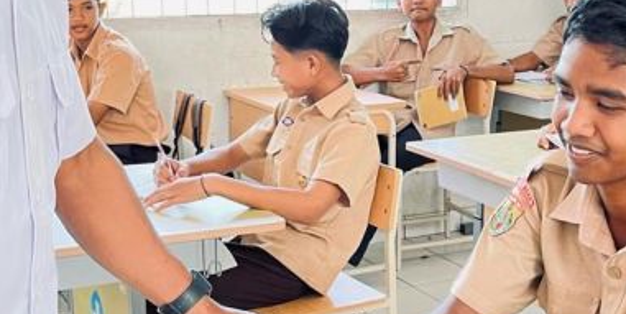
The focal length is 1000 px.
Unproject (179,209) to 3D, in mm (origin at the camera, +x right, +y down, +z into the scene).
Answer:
(-320, 126, 2429)

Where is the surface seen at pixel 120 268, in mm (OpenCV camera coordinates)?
(-226, 132, 1194)

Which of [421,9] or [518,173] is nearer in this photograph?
[518,173]

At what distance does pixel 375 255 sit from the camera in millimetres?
4297

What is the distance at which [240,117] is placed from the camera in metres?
4.38

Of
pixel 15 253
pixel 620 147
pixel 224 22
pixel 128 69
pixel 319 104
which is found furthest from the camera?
pixel 224 22

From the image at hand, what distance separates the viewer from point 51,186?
0.92 metres

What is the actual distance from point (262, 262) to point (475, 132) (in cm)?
250

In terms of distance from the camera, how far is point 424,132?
14.3ft

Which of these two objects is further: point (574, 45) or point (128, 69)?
point (128, 69)

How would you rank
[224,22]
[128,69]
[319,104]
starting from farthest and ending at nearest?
[224,22], [128,69], [319,104]

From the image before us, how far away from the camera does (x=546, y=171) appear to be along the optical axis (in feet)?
4.75

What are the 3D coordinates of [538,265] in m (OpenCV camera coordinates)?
(0.33, 0.16, 1.42)

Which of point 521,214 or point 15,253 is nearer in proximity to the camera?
point 15,253

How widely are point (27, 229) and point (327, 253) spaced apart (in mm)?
1619

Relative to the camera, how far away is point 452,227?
4.72 metres

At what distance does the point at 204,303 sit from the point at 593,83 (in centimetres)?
57

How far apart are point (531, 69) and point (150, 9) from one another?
1.89m

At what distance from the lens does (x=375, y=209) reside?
254 cm

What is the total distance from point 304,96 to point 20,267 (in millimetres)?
1766

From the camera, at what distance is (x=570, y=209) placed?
1.37 meters

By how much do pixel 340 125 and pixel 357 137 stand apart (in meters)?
0.05

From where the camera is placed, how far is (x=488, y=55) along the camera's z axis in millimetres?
4627
